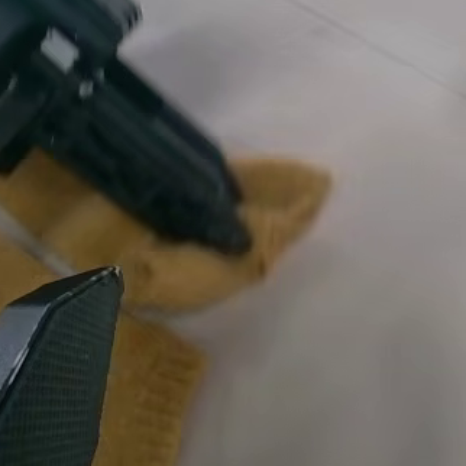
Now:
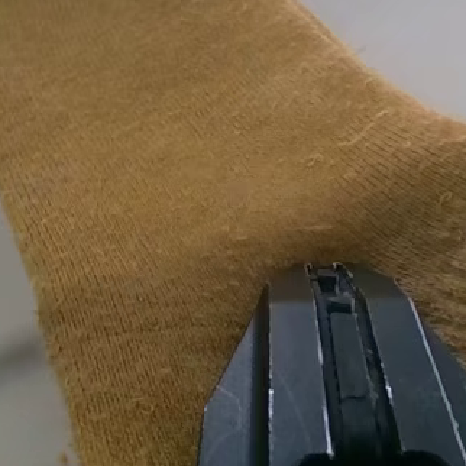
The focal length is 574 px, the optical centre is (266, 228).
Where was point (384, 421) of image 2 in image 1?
on the gripper
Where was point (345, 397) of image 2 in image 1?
on the gripper
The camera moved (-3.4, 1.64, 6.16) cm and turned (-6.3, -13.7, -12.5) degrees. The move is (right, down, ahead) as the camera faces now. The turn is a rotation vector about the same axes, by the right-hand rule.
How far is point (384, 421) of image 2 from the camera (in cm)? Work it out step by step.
Same point in image 1: it moves with the camera, so can't triangulate
Depth ≈ 6.1 cm
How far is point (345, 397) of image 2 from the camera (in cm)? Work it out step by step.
Same point in image 1: it moves with the camera, so can't triangulate
Depth ≈ 6.4 cm
